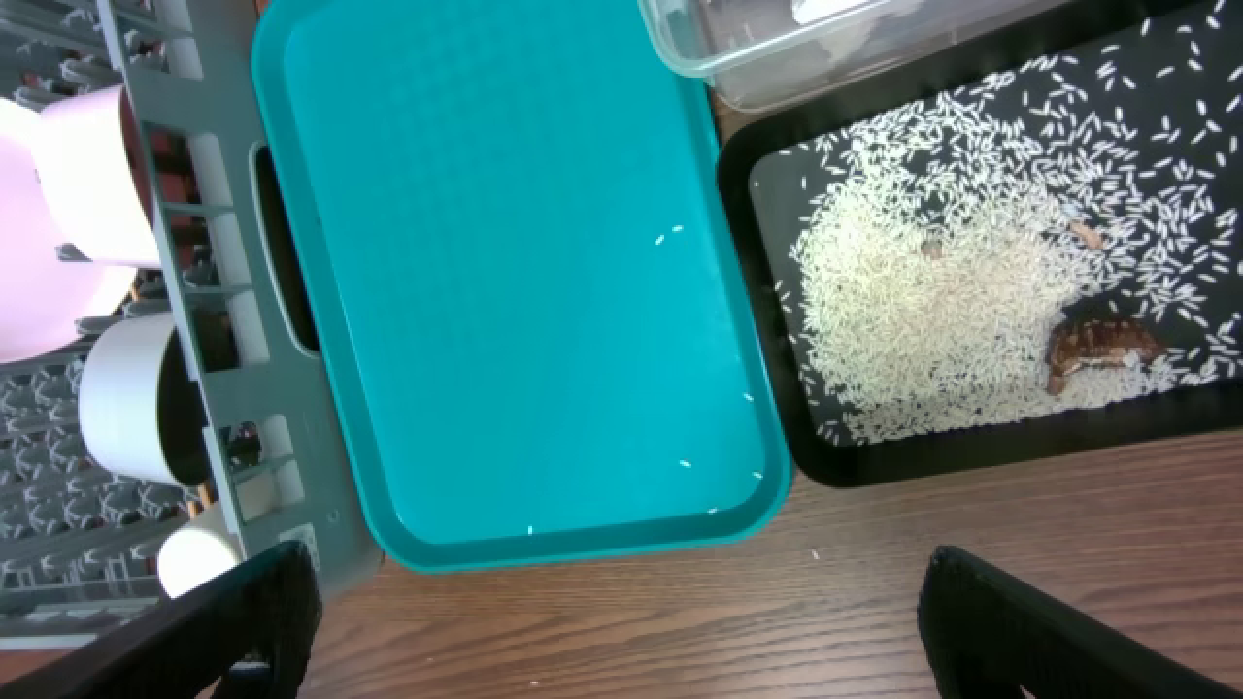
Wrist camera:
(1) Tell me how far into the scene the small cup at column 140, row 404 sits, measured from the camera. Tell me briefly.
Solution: 13.9 inches or so.
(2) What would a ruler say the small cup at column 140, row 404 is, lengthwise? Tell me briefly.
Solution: Looks like 3.8 inches.
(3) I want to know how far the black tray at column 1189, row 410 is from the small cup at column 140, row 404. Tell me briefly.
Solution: The distance is about 20.8 inches.
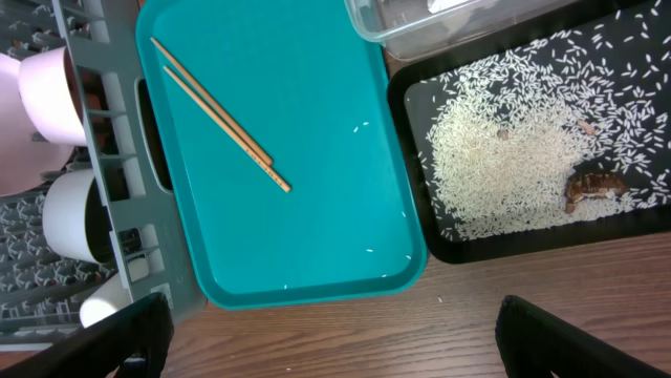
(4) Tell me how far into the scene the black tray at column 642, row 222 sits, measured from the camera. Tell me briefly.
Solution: 11.0 inches or so.
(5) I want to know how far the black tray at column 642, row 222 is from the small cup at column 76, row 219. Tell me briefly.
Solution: The distance is about 20.8 inches.
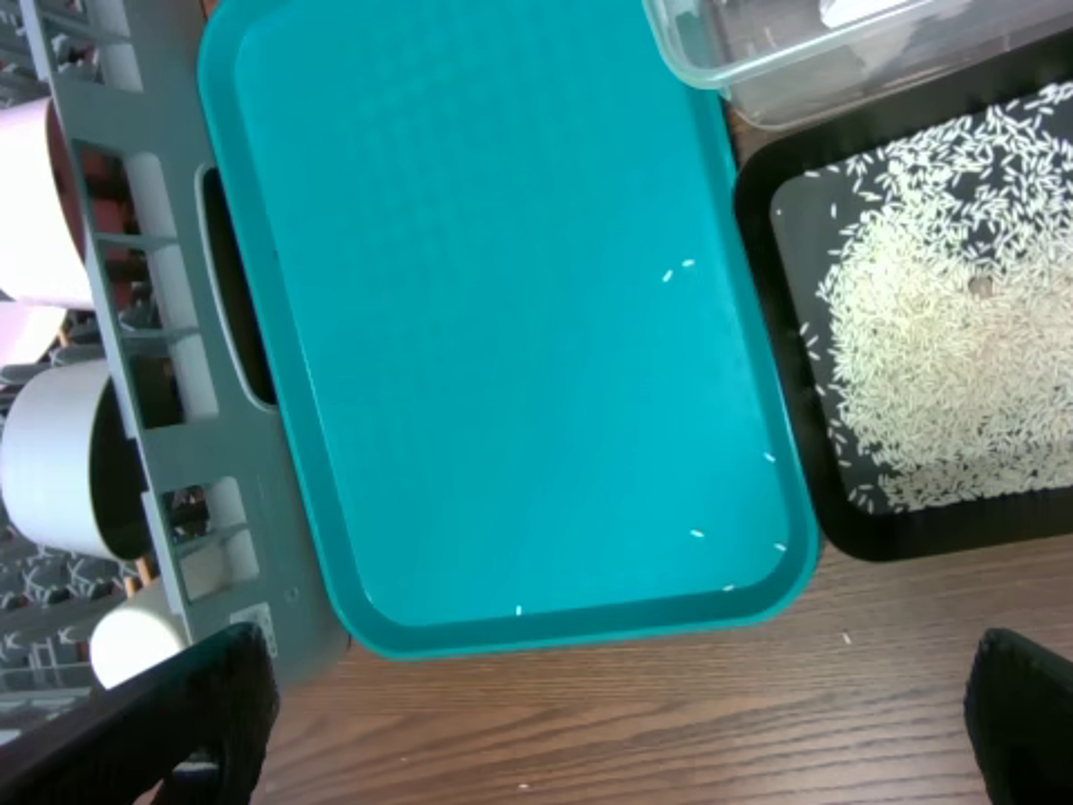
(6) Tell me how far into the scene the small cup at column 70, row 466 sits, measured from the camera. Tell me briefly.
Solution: 13.9 inches or so.
